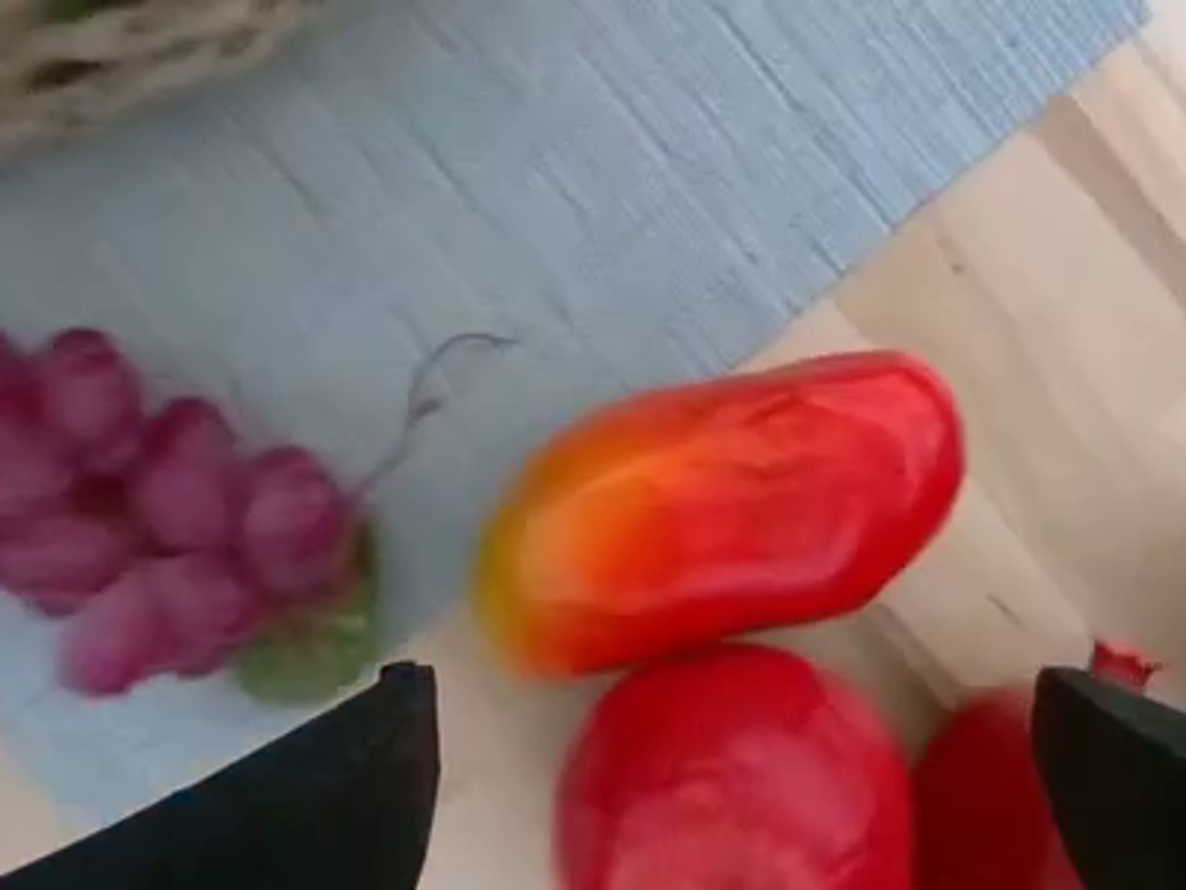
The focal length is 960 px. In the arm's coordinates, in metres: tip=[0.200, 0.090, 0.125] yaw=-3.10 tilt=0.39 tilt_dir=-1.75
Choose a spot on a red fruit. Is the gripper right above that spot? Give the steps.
Red fruit: pixel (737, 779)
Spot straight below the gripper: (676, 636)
Gap right in the picture ≈ 0.010 m
Gap up in the picture ≈ -0.026 m
Picture right, in the arm's axes = (cos(yaw), sin(yaw)) = (cos(-3.10), sin(-3.10)) = (-0.999, -0.042)
Picture up, in the arm's axes = (-sin(yaw), cos(yaw)) = (0.042, -0.999)
Move = gap right × picture right + gap up × picture up = 0.010 × (-0.999, -0.042) + (-0.026) × (0.042, -0.999) = (-0.011, 0.026) m
New position = tip + move = (0.200, 0.090) + (-0.011, 0.026) = (0.189, 0.116) m
Length of the move = √((-0.011)² + 0.026²) = 0.028 m
Lined up (within 0.02 m)? 0.028 ≥ 0.02, so no
